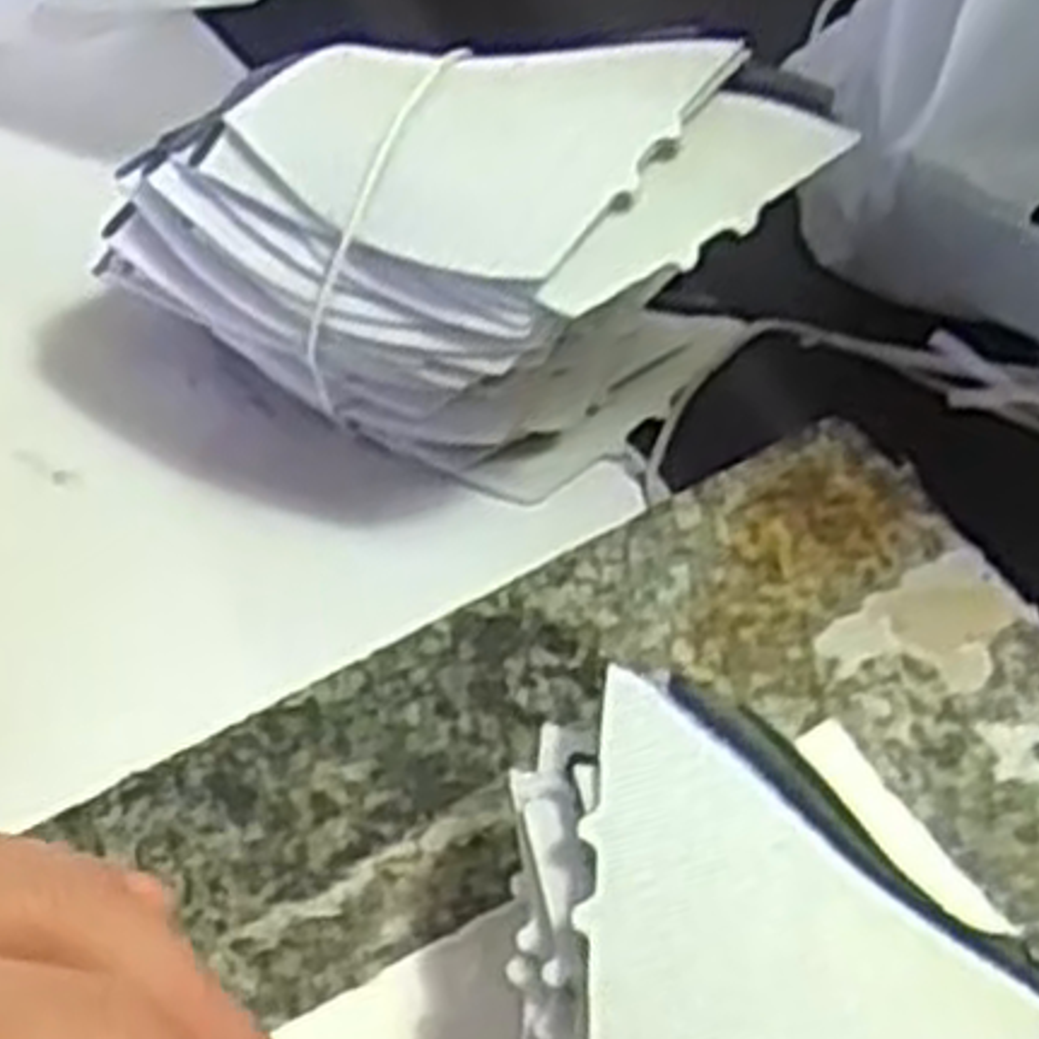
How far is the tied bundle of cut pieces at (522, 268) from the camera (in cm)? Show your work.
Edge pixels: (121, 167), (831, 162)
Physical size ≈ 14.5 cm
Size in the image = √((831 − 121)² + (167 − 162)²) = 710 px
Focal length ≈ 1720 px
Depth = focal length × physical size / size in the image = 1720 × 14.5 / 710 = 35.1 cm
